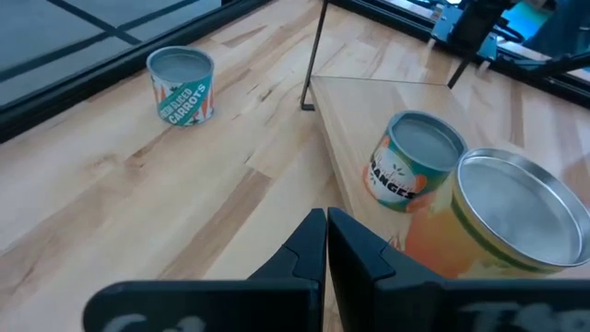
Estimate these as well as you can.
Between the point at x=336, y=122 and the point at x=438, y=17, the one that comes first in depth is the point at x=336, y=122.
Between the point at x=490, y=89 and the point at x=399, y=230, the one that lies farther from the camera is the point at x=490, y=89.
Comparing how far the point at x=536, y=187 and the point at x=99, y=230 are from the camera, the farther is the point at x=99, y=230.
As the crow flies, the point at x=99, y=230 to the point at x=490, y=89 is 600 millimeters.
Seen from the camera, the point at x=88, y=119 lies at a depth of 307 millimeters.
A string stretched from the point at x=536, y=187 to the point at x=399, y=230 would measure 100 millimeters.
